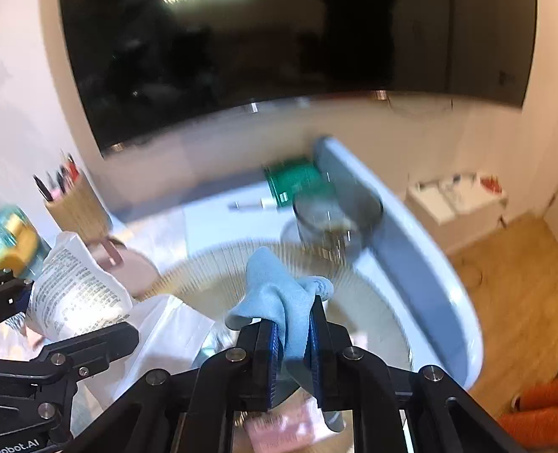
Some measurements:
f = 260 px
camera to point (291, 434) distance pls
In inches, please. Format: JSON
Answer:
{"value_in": 7.0}
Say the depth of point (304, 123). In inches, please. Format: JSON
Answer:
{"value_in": 17.9}
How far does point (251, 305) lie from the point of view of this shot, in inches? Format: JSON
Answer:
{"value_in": 4.3}
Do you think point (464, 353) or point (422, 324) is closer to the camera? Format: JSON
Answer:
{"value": "point (464, 353)"}
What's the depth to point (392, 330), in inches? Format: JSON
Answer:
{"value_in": 8.1}
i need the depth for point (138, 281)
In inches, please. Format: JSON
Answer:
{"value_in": 11.3}
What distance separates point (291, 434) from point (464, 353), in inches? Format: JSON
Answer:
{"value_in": 7.5}
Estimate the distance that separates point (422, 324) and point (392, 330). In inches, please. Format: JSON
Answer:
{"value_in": 3.5}
